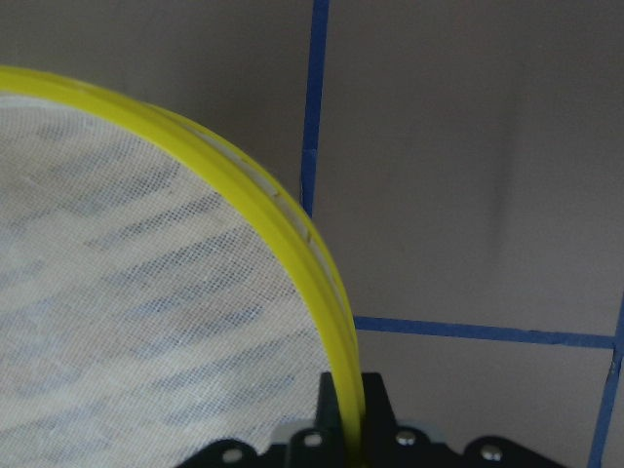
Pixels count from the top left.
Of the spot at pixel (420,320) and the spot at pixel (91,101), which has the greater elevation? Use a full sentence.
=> Of the spot at pixel (420,320) and the spot at pixel (91,101), the spot at pixel (91,101) is higher.
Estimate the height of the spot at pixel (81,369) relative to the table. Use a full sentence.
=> Relative to the table, the height of the spot at pixel (81,369) is 0.146 m.
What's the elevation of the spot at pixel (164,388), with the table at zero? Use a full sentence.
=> The spot at pixel (164,388) is 0.149 m above the table.
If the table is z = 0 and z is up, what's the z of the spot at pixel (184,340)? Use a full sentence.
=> Relative to the table, the height of the spot at pixel (184,340) is 0.150 m.
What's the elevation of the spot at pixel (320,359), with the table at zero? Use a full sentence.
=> Measured up from the table, the spot at pixel (320,359) is at 0.160 m.
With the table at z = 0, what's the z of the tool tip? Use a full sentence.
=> The fingertips are 0.157 m off the table.
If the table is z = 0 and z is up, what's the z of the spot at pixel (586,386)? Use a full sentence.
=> The spot at pixel (586,386) is 0.000 m above the table.
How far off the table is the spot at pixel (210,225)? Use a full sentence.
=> The spot at pixel (210,225) is 0.153 m above the table.
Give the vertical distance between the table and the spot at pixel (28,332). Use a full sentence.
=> Relative to the table, the height of the spot at pixel (28,332) is 0.147 m.
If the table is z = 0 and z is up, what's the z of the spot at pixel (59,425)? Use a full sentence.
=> Relative to the table, the height of the spot at pixel (59,425) is 0.145 m.
